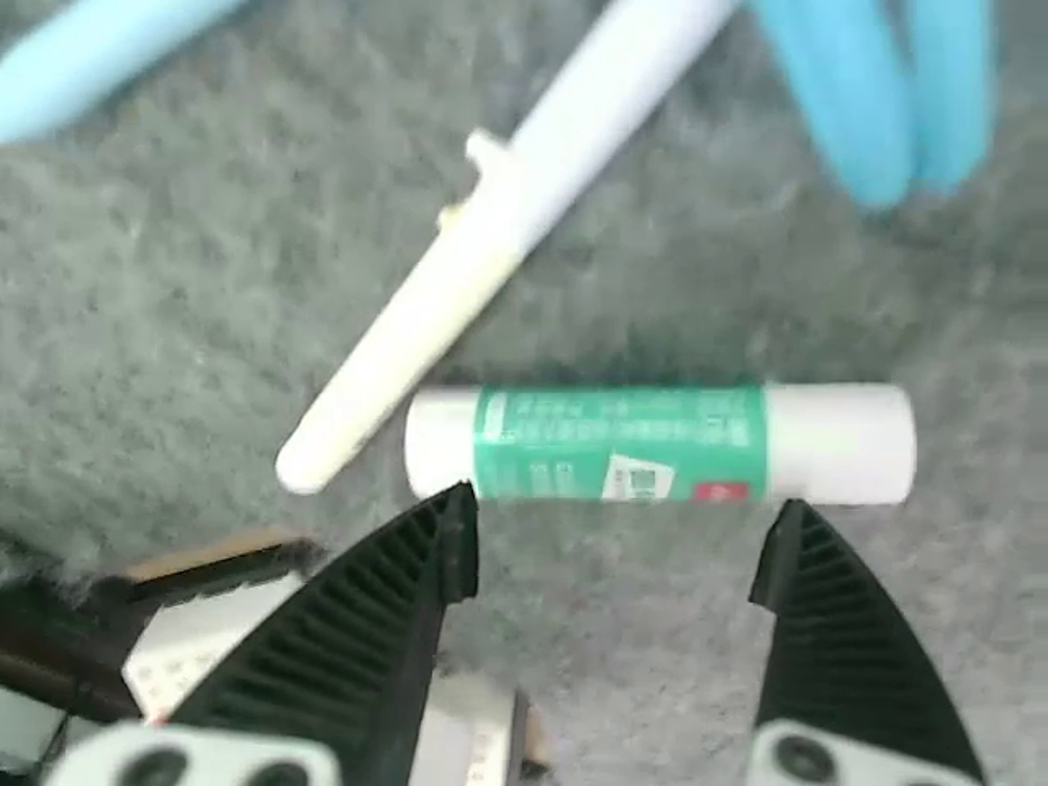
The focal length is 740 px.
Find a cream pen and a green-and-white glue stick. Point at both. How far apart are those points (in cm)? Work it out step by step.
Cream pen: at (492, 246), depth: about 12.0 cm
Green-and-white glue stick: at (655, 441), depth: about 13.6 cm
Difference across the image: about 4.4 cm
Depth difference = 13.6 - 12.0 = 1.6 cm
Straight-line distance = sqrt(difference across the image^2 + depth difference^2) = sqrt(4.4^2 + 1.6^2) = 4.7 cm
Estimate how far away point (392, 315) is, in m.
0.13
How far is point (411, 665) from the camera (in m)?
0.10
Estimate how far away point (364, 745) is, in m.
0.08
